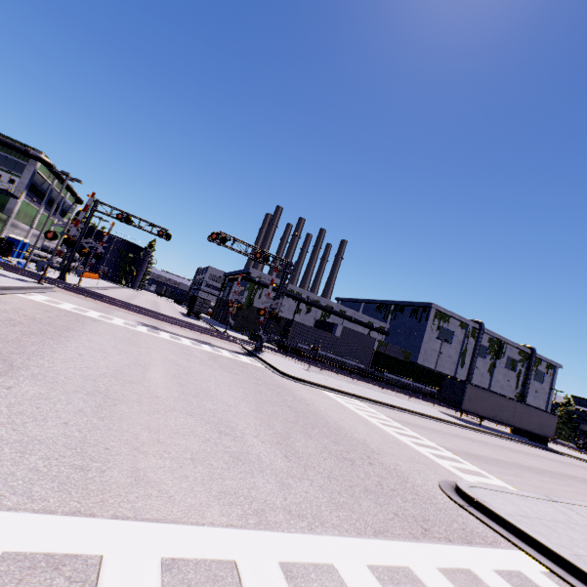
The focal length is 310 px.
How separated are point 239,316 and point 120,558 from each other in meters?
49.0

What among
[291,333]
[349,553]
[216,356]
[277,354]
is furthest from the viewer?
[291,333]

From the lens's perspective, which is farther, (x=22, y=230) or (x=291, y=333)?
(x=22, y=230)

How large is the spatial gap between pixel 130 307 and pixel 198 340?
866cm

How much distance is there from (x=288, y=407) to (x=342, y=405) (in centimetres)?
571

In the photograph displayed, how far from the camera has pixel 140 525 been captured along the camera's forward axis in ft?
12.0

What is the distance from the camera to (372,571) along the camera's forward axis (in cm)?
434

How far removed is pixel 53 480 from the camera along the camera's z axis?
3884 millimetres

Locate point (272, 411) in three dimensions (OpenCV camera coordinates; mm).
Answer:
(-702, 4044, 10719)

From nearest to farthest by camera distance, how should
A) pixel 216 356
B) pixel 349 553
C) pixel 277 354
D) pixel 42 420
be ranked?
pixel 349 553 → pixel 42 420 → pixel 216 356 → pixel 277 354

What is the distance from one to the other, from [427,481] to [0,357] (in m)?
11.4

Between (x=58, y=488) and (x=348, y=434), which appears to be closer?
(x=58, y=488)

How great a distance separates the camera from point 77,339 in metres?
11.2

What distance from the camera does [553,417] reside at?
3627 centimetres

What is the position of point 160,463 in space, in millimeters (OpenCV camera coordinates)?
(-2163, 2776, 5110)

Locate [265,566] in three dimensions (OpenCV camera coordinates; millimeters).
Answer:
(-335, 3218, 3748)

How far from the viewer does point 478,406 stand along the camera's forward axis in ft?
104

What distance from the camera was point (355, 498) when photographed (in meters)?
6.36

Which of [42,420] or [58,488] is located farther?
[42,420]

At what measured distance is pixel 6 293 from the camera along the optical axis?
14.9m

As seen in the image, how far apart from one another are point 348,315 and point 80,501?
5683cm

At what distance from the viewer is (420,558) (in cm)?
508

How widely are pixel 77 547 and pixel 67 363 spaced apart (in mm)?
6470
